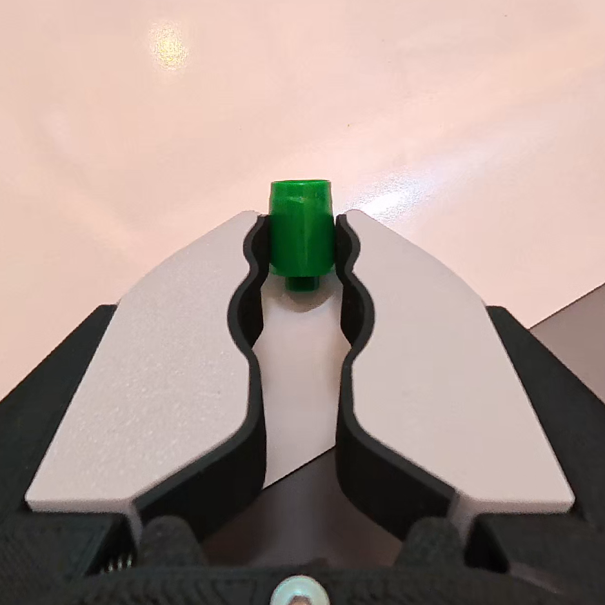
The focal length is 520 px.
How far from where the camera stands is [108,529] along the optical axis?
0.06 m

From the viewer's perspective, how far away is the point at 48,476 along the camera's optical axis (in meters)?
0.07

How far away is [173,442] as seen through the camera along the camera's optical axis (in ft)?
0.24

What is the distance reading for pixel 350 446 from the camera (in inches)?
2.94

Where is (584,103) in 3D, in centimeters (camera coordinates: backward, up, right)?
(-14.9, 6.0, 8.4)

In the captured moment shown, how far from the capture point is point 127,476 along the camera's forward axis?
6.9 centimetres

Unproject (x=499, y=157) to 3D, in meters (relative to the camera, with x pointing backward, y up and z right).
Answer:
(-0.149, 0.043, 0.058)

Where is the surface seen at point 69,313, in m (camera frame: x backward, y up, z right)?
(-0.149, -0.002, -0.067)

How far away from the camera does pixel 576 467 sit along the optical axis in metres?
0.07

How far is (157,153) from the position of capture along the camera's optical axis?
15.5 centimetres

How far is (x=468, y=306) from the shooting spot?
0.10 metres

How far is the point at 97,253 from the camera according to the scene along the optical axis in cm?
15.1
